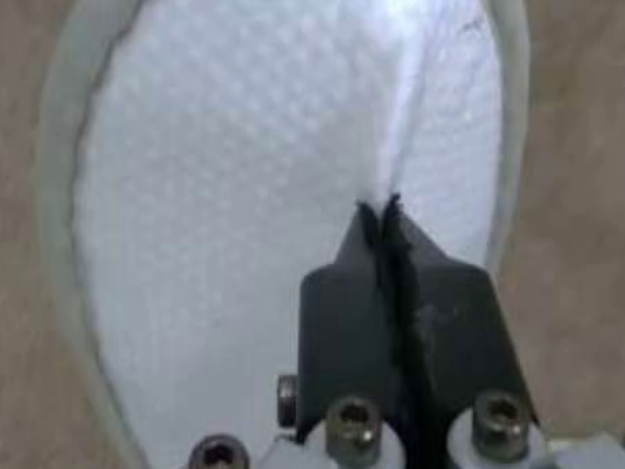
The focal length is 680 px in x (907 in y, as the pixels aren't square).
Can you tell how much farther the camera is from the point at 578,399 than from the point at 317,163, in mm? ~198 mm
What's the camera depth reading for the slipper at 252,115, in mm? ~140 mm
I need to know if the point at 336,2 is closer than 61 mm to the camera. no
How much more depth does the point at 593,107 have than the point at 277,125, in mm? ~229 mm
How far off is the point at 234,136 from whoever took this picture, in mm? ~141 mm
Give me the range from the camera to the point at 617,94. In mm, please. ~373 mm
